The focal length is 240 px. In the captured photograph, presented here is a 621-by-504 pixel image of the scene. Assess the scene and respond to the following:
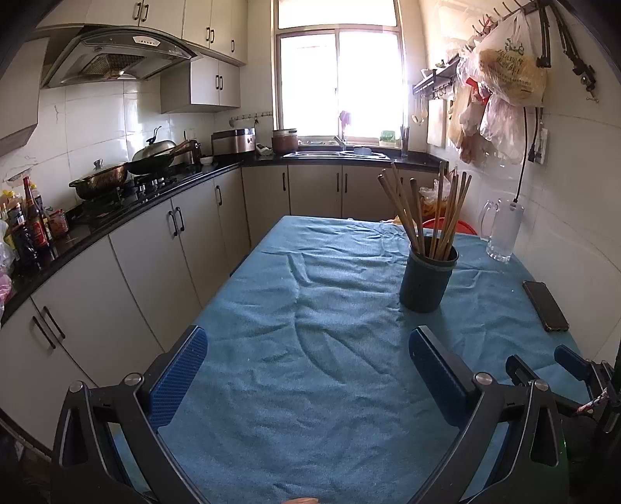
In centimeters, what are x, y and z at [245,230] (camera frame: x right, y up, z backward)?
(-49.5, 22.3, -182.6)

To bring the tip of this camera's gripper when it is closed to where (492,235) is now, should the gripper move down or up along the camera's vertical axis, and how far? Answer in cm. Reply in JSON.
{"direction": "up", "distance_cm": 9.5}

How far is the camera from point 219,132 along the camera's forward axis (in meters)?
1.47

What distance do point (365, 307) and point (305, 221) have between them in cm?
37.0

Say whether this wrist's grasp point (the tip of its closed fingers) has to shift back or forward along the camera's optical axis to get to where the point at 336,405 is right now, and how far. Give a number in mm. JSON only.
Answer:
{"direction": "forward", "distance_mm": 96}

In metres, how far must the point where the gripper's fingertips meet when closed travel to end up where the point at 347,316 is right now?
0.23

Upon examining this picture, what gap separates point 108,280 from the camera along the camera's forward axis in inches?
25.47

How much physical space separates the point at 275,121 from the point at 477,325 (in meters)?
2.15

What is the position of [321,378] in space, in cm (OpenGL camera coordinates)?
(1.6, -14.3, -26.0)

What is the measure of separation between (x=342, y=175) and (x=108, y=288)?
143.9 cm

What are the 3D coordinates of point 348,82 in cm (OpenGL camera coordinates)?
(34.9, 154.5, -165.8)

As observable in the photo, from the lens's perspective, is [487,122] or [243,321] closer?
[243,321]

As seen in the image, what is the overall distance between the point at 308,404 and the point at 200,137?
7.304 feet

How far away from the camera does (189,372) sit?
3.41 inches

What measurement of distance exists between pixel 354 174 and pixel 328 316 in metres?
1.31

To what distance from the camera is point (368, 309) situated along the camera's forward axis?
0.36m

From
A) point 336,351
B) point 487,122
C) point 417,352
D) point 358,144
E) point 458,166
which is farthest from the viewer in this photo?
point 358,144

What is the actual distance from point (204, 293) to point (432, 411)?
1.37 meters

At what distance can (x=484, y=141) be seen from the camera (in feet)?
2.45

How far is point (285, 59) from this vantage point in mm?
1633

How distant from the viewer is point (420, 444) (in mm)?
171

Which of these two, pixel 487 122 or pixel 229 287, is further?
pixel 487 122

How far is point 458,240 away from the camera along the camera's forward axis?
1.883ft

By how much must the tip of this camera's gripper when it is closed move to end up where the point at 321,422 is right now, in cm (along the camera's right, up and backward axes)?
(1.3, -13.8, -7.8)

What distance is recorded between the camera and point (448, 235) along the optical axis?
329mm

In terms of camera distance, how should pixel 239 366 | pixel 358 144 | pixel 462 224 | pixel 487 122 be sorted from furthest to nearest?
pixel 358 144, pixel 462 224, pixel 487 122, pixel 239 366

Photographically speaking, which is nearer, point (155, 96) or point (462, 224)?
point (462, 224)
